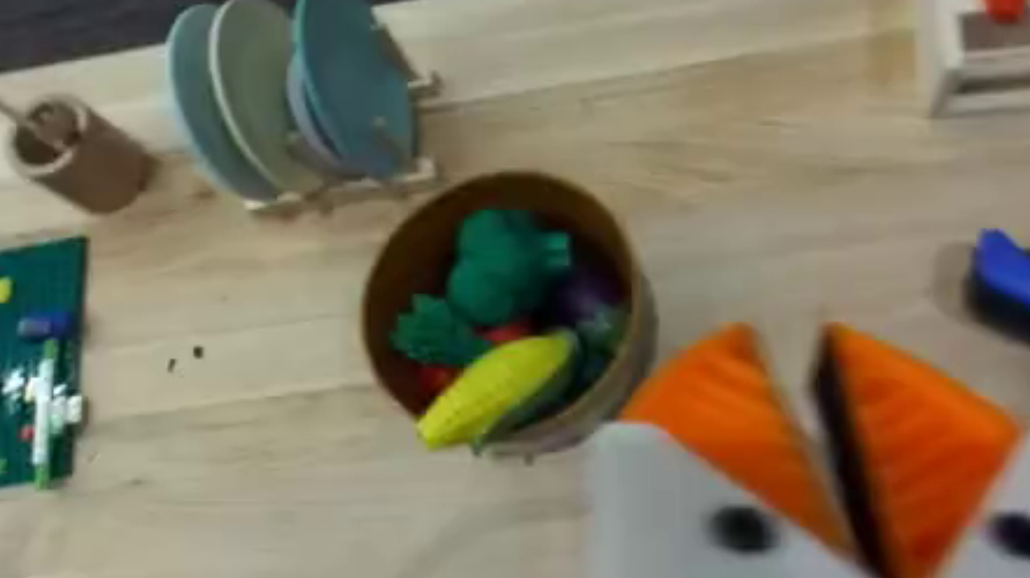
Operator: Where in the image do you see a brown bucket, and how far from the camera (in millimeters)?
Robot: (513,329), 434 mm
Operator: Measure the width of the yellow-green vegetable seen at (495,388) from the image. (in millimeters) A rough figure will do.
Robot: Probably around 30 mm.
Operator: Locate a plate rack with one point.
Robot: (294,89)
